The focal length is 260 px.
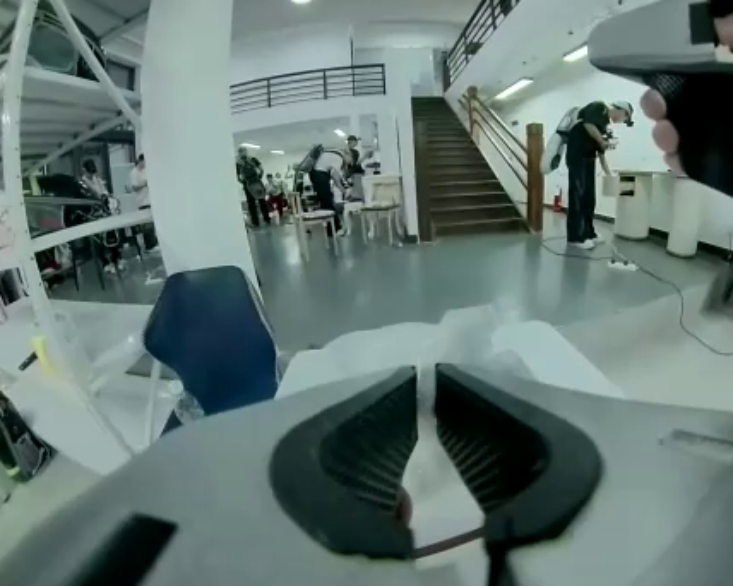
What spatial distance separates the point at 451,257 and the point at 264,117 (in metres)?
5.548

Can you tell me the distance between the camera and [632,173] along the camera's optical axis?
1529 millimetres

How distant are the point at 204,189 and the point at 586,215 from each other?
2809 mm

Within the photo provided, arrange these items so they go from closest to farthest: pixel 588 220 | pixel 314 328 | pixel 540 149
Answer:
pixel 314 328, pixel 588 220, pixel 540 149

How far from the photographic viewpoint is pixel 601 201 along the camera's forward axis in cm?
245.0

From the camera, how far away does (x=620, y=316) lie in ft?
3.192

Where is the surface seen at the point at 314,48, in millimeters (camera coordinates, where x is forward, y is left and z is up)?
(4474, 1539, 5600)

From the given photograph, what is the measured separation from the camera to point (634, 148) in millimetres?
1621

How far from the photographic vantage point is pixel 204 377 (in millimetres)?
749

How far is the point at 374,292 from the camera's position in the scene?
1806 millimetres

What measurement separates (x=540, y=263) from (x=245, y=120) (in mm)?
6482

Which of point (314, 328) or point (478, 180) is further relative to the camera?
point (478, 180)

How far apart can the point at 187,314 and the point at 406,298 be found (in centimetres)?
120.8

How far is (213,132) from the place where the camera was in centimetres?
75.9

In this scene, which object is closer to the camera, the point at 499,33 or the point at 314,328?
the point at 314,328

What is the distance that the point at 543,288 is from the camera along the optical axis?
141.7cm

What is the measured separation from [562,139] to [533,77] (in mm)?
2343

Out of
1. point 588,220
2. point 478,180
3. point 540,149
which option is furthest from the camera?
point 478,180

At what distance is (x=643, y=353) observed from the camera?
763 millimetres

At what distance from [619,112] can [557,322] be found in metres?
2.367

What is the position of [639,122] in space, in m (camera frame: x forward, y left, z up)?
(1.422, -2.951, 1.757)

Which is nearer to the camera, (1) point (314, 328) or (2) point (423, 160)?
(1) point (314, 328)

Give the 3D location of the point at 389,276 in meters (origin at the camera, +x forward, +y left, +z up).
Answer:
(2.009, -0.178, 0.125)
